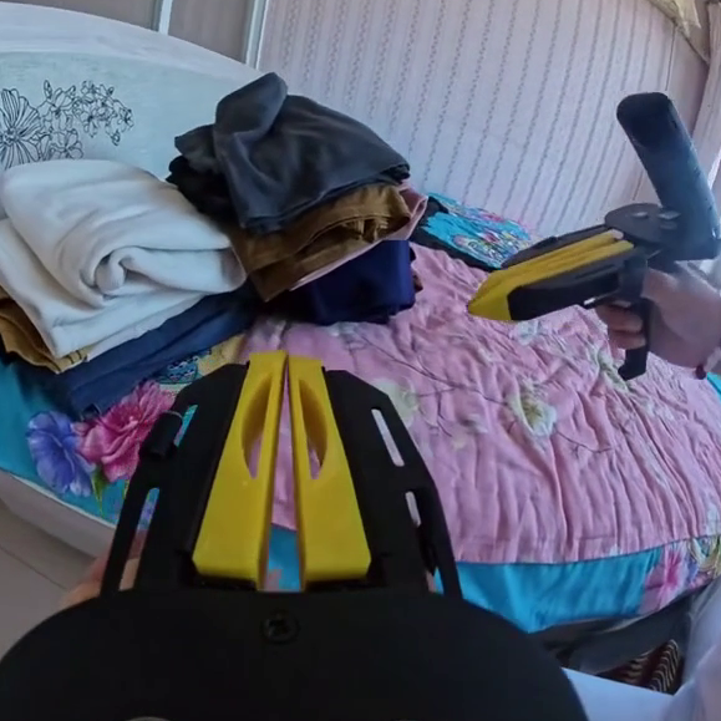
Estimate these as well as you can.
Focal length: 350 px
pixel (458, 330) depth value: 69.9 centimetres.
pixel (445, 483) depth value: 40.0 centimetres.
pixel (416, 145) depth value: 193.6 centimetres.
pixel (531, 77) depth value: 161.8 centimetres.
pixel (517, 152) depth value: 191.9 centimetres.
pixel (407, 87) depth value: 173.1 centimetres.
